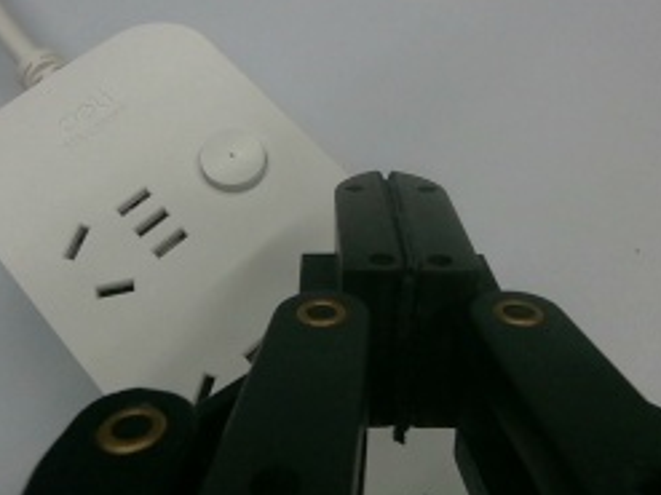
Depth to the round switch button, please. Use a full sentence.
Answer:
The camera depth at the round switch button is 5.0 inches.
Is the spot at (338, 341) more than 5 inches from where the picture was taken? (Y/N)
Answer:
N
